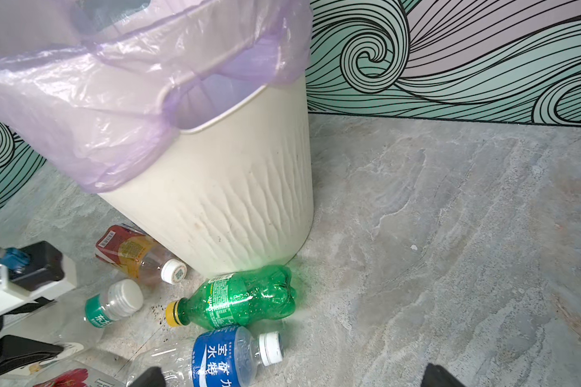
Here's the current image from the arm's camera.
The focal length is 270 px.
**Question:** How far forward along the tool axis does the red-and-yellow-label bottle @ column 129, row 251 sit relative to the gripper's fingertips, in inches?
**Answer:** 10.2 inches forward.

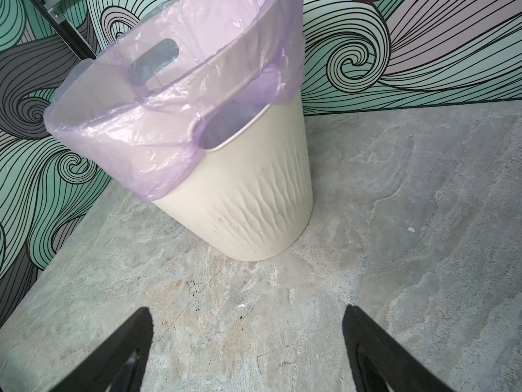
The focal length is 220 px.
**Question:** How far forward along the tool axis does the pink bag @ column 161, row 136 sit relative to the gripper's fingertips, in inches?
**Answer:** 3.6 inches forward.

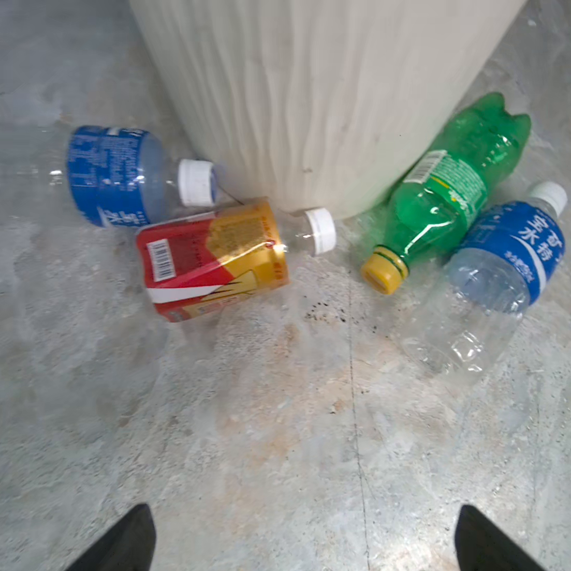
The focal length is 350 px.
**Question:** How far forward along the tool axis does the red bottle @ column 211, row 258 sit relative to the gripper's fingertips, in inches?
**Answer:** 5.9 inches forward.

